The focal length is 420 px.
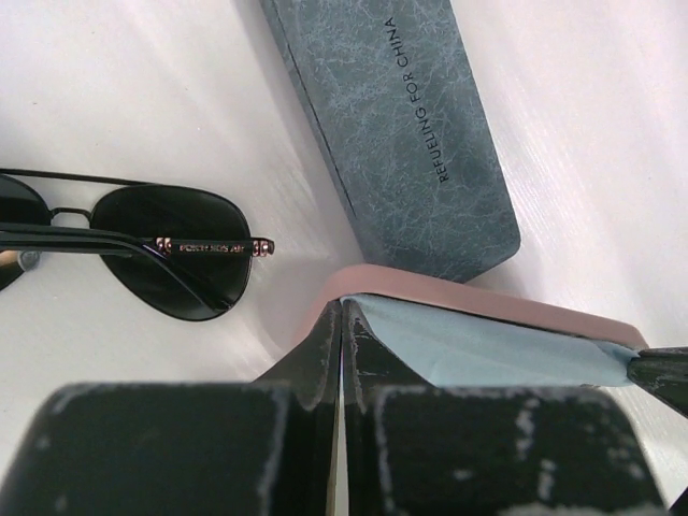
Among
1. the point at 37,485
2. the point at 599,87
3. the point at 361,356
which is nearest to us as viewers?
the point at 37,485

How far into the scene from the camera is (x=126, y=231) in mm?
160

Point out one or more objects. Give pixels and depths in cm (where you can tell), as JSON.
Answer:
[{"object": "blue-grey case", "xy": [397, 129], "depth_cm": 17.0}, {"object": "light-blue cloth", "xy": [484, 349], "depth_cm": 17.1}, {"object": "open pink case", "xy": [484, 310], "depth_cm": 16.2}, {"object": "black wire-framed sunglasses", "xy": [183, 252]}]

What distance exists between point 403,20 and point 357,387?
0.153 m

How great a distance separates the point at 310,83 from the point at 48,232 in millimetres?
111

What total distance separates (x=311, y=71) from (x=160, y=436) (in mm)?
158

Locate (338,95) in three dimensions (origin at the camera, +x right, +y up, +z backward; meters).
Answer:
(-0.003, 0.063, -0.163)

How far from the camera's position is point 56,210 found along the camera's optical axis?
16.2cm

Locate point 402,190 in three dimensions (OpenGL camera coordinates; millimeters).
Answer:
(23, 27, -172)

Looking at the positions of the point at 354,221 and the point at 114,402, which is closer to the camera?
the point at 114,402

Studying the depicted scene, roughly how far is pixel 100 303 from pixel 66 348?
0.022 metres

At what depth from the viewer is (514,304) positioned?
0.168 m

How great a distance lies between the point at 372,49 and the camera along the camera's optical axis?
165mm

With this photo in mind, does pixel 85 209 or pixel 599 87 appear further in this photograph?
pixel 599 87

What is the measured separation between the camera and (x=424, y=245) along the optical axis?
0.177 meters

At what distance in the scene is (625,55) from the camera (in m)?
0.249

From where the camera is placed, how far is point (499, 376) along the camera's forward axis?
18.0 cm

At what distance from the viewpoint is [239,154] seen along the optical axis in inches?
7.21
